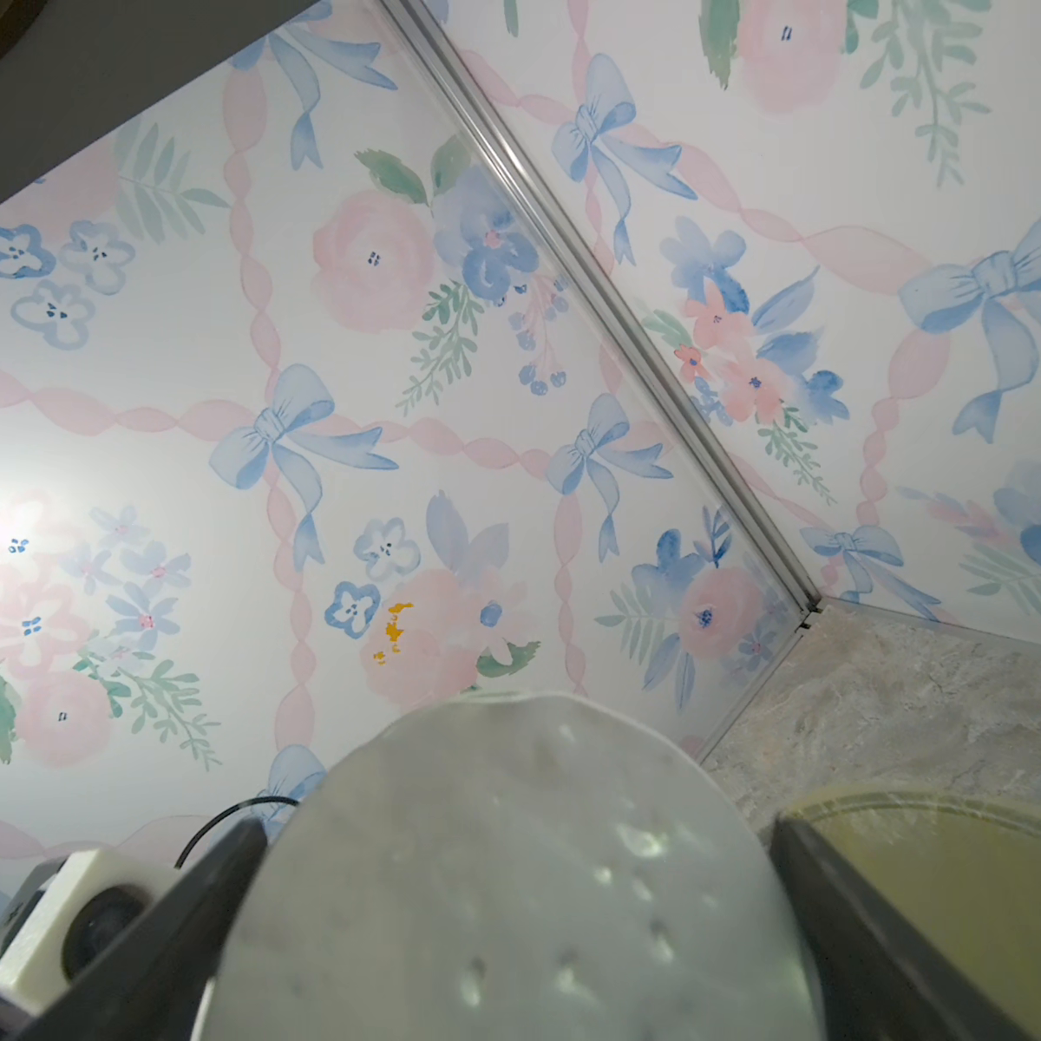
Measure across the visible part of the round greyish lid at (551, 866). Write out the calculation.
Real size ≈ 6.8 cm
Edge pixels: (262, 866), (771, 866)
Size in pixels = 771 - 262 = 509 px
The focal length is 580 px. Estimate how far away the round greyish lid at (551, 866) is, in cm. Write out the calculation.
Distance = focal length · real size / size in pixels = 580 · 6.8 / 509 = 7.7 cm
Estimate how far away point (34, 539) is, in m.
0.547
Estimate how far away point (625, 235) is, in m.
0.665
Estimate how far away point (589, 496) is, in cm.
77.6
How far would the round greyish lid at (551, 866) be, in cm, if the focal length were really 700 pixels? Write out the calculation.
Distance = focal length · real size / size in pixels = 700 · 6.8 / 509 = 9.4 cm
